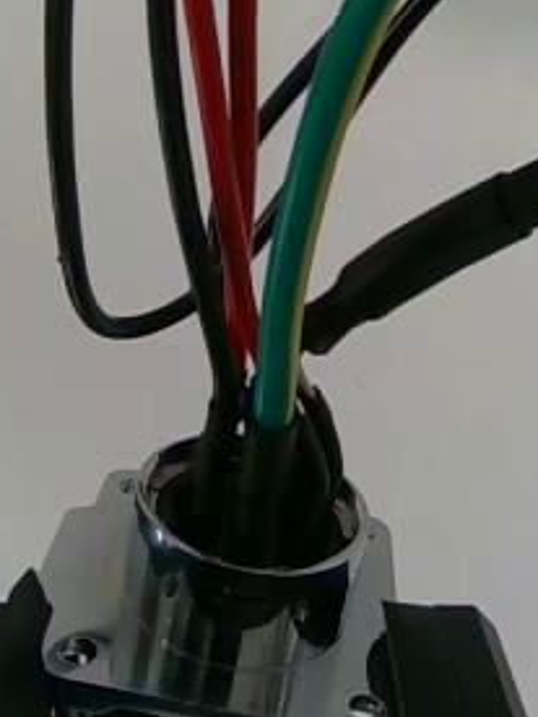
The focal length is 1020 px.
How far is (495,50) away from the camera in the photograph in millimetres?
169

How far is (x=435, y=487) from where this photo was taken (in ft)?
0.749

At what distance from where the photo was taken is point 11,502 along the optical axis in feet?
1.066

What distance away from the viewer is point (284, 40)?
0.194m

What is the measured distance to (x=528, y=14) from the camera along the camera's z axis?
16.2 cm

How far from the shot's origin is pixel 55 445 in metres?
0.297

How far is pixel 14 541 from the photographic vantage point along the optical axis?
335 mm

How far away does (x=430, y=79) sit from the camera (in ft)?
0.586

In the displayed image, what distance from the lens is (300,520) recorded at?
0.356 ft
